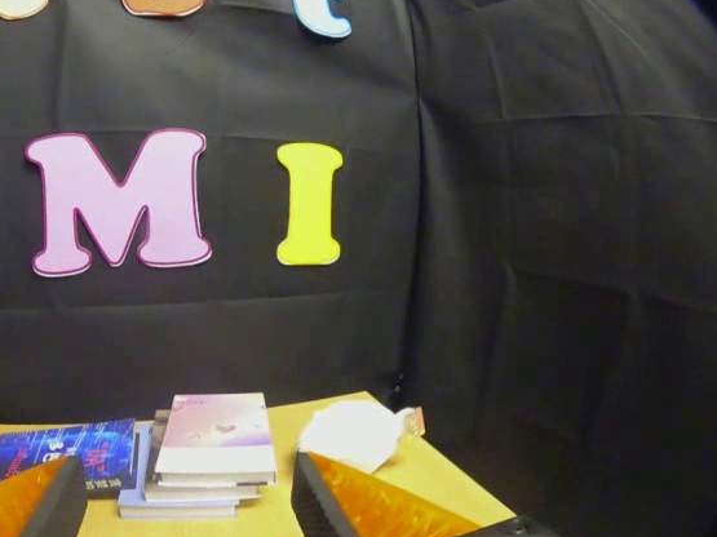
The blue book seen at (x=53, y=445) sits 47.2 cm from the camera.
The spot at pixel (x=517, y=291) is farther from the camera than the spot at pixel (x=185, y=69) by 19.7 cm.
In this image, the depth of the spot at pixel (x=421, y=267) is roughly 112.7 cm.
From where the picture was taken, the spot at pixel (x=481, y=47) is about 90.7 cm away.
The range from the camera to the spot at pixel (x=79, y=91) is 61.7 cm.
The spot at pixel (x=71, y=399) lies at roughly 68.4 cm from the camera.
